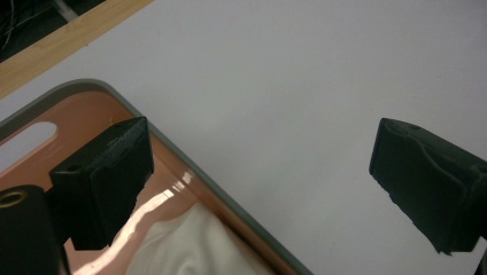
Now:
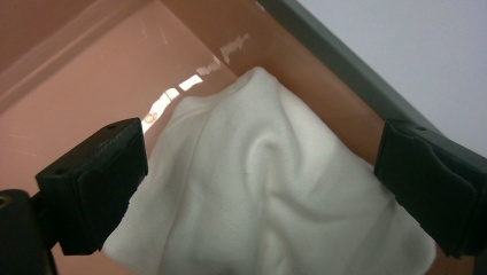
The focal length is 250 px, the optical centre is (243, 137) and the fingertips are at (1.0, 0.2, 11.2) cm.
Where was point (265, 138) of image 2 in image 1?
[187, 264]
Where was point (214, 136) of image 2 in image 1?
[155, 264]
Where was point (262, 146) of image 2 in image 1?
[185, 269]
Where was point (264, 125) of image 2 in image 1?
[187, 255]
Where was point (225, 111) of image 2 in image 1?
[165, 246]
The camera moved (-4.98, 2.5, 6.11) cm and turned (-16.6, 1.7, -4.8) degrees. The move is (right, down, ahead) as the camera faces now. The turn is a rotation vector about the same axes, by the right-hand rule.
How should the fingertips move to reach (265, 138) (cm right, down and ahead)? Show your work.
Match in image 1: (187, 264)
Lens distortion: small
With the camera's turn undone = (187, 264) rotated by (16.6, -1.7, 4.8) degrees = (178, 178)
Shift in x = 178 - 265 = -87 px
Pixels from centre = 178 - 243 = -65 px
Depth = (focal length * move right - pixels from centre * move ahead) / shift = (250 * (-4.98) - (-65) * 6.11) / (-87) = (-1245 - (-397.15)) / (-87) = -847.85 / (-87) = 9.7 cm
Right of the camera = (x - centre x) * depth / focal length = (265 - 243) * 9.7 / 250 = 0.9 cm
Down from the camera = (y - centre y) * depth / focal length = (138 - 137) * 9.7 / 250 = 0.0 cm
From the fingertips = (right, down, depth) - fingertips = (0.9, 0.0, 9.7) - (1.0, 0.2, 11.2) = (-0.1, -0.2, -1.5) cm
If I closed now, would that point be between the fingertips? yes
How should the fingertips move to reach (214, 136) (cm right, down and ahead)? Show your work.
Match in image 1: (155, 264)
Lens distortion: small
With the camera's turn undone = (155, 264) rotated by (16.6, -1.7, 4.8) degrees = (148, 176)
Shift in x = 148 - 214 = -66 px
Pixels from centre = 148 - 243 = -95 px
Depth = (focal length * move right - pixels from centre * move ahead) / shift = (250 * (-4.98) - (-95) * 6.11) / (-66) = (-1245 - (-580.45)) / (-66) = -664.55 / (-66) = 10.1 cm
Right of the camera = (x - centre x) * depth / focal length = (214 - 243) * 10.1 / 250 = -1.2 cm
Down from the camera = (y - centre y) * depth / focal length = (136 - 137) * 10.1 / 250 = 0.0 cm
From the fingertips = (right, down, depth) - fingertips = (-1.2, 0.0, 10.1) - (1.0, 0.2, 11.2) = (-2.2, -0.2, -1.1) cm
If I closed now, would that point be between the fingertips? maybe
